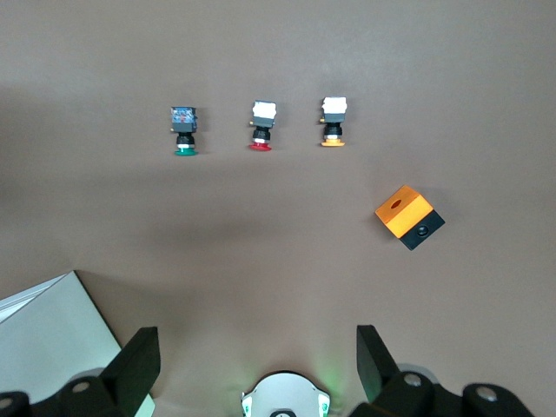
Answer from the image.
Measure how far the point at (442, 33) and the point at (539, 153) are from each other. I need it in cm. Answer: 26.5 centimeters
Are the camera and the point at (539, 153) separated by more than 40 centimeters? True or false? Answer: true
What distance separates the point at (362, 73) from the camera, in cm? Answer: 54.1 centimeters
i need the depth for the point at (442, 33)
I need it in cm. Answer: 51.9 centimeters
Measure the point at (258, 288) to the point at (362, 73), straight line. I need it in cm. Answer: 43.1 centimeters
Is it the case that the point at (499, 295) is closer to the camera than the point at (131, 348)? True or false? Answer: false
